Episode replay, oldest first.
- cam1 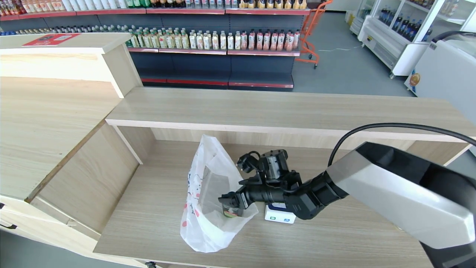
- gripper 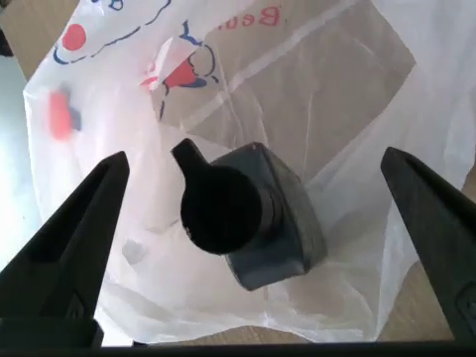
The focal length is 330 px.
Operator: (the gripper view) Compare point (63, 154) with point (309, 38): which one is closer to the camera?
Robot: Point (63, 154).
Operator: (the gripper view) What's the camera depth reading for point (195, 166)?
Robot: About 114 mm.
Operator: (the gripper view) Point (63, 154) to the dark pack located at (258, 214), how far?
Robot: About 122 mm.
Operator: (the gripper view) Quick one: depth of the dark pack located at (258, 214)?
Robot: About 109 mm.
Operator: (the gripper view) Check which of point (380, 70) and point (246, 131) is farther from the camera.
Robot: Point (246, 131).
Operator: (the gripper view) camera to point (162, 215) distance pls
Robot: About 228 mm.
